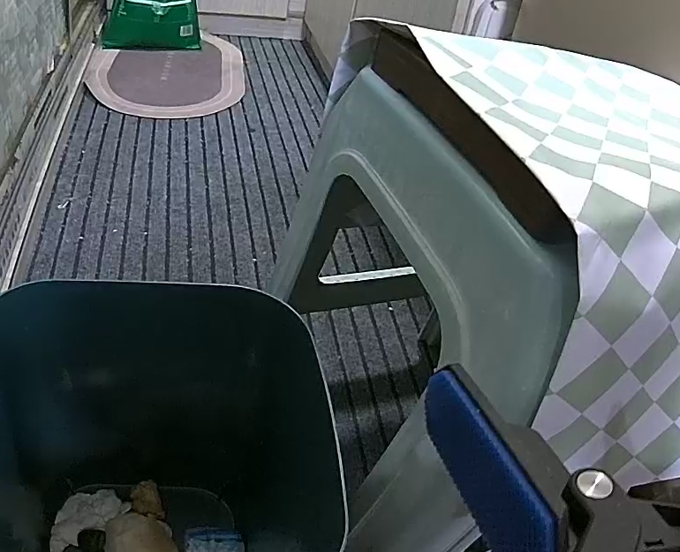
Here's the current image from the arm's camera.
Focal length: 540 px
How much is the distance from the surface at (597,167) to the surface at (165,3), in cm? 129.6 cm
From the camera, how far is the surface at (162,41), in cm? 125.7 cm
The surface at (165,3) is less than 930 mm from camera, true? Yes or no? No
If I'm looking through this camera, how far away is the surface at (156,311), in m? 0.358 m
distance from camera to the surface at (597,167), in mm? 228 mm
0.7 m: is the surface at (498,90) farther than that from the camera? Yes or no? No
